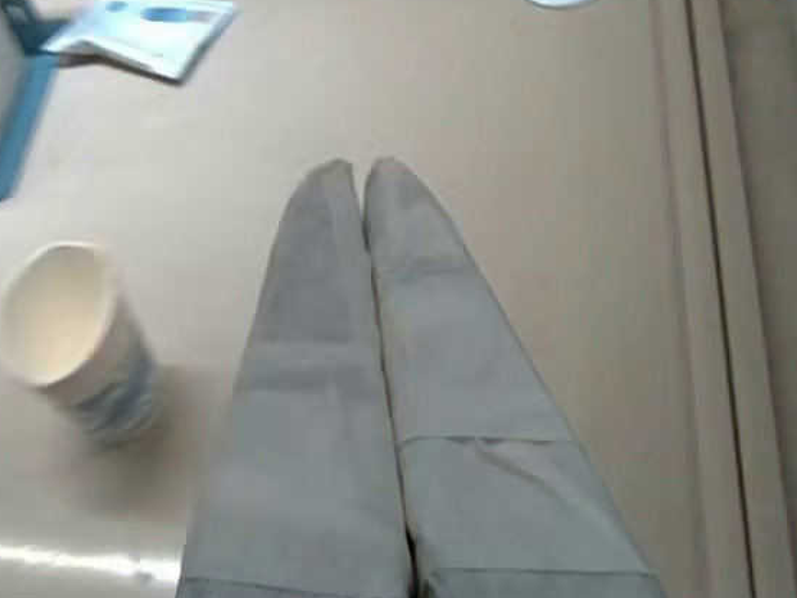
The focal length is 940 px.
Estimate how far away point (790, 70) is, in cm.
57.3
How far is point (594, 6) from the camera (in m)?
0.653
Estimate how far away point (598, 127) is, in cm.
58.2
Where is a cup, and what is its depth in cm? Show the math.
Location: (70, 338)
Endpoints: (31, 257), (112, 442)
Apparent size = sqrt((112 - 31)**2 + (442 - 257)**2) = 202 px
Physical size ~ 10.4 cm
Depth = focal length * physical size / apparent size = 940 * 10.4 / 202 = 48.4 cm
